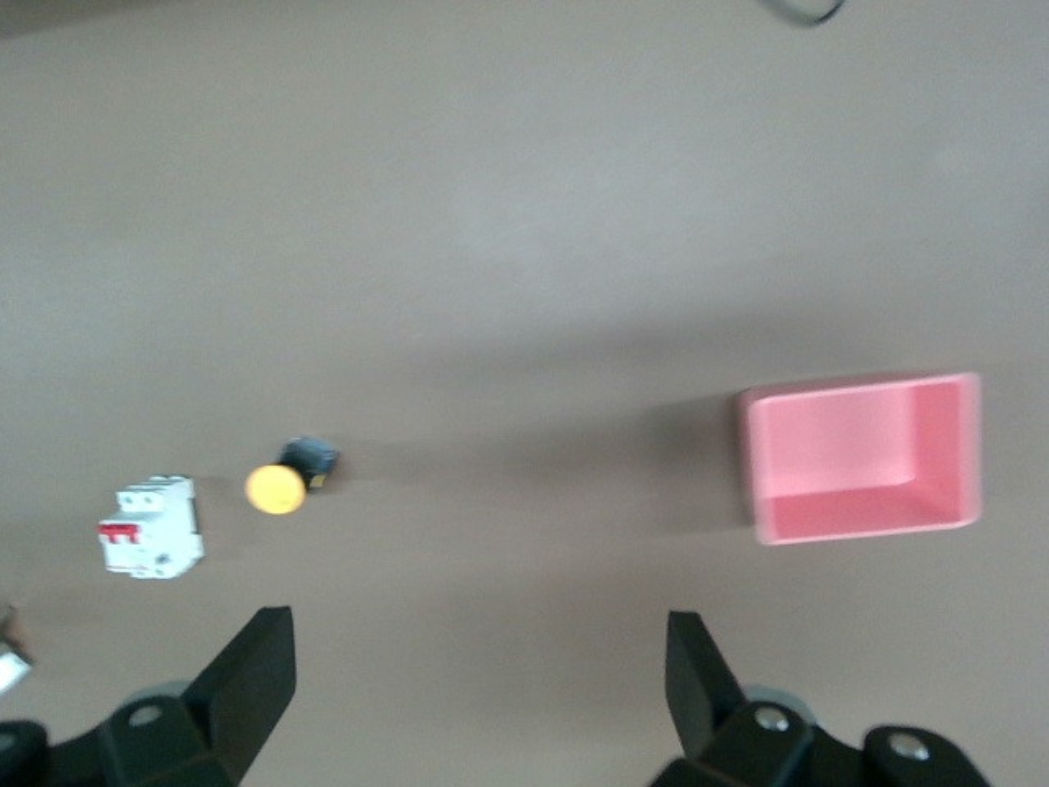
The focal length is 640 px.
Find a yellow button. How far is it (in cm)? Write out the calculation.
Pixel: (274, 487)
Endpoints: (245, 490), (305, 490)
Span in the image = 305 - 245 = 60 px
Real span ≈ 4.5 cm
Distance from the camera = focal length · real span / span in the image = 640 · 4.5 / 60 = 48.0 cm
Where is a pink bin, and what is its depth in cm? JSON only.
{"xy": [872, 454], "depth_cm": 50.5}
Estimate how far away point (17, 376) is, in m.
0.55
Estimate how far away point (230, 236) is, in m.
0.51
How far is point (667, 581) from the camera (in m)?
0.54
